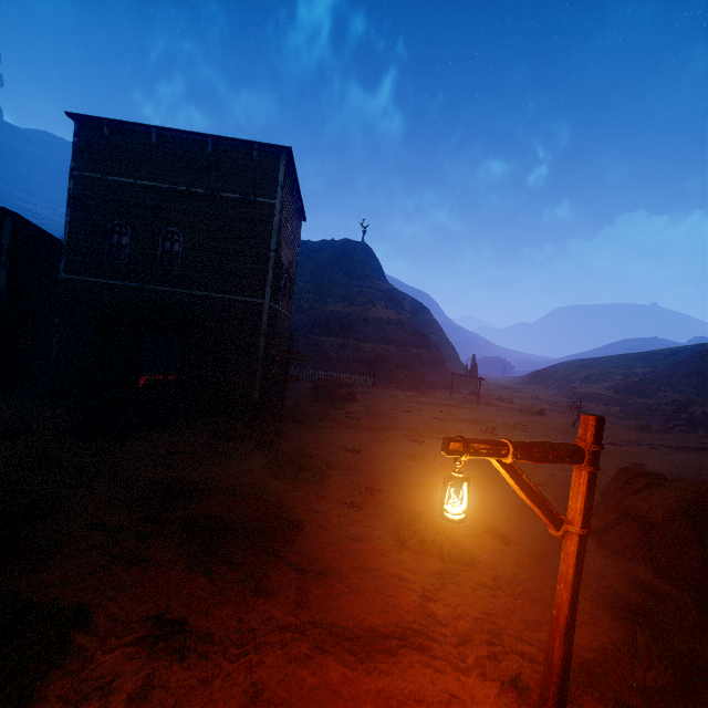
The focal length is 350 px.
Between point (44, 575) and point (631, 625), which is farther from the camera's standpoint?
point (631, 625)

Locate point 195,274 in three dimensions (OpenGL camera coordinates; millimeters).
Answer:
(-6334, 3156, -14125)

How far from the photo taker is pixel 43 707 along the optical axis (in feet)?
11.1

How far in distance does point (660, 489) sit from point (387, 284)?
164ft

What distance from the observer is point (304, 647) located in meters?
4.38

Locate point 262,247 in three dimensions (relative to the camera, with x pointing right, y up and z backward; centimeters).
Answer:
(-367, 430, -1425)

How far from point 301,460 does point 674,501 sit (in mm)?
9027

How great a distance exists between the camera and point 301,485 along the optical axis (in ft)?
30.1

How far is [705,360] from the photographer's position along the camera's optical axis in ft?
113

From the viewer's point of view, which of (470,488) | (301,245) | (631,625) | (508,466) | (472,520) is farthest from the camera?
(301,245)

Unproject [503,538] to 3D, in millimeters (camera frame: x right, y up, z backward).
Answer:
(3278, -4028, -7742)

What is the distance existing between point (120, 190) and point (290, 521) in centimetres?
1419

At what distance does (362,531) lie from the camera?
7301mm

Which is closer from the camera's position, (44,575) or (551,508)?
(551,508)

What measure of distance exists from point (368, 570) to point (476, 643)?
189 centimetres

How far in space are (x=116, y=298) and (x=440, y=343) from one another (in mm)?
48675

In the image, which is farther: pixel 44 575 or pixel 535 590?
pixel 535 590

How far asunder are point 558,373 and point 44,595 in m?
64.6

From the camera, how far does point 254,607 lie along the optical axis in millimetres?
4934

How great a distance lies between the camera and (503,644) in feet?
15.9

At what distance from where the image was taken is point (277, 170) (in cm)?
1419

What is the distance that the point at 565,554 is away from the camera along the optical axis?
355cm

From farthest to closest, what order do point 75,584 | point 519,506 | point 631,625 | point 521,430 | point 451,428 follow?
point 521,430 → point 451,428 → point 519,506 → point 631,625 → point 75,584
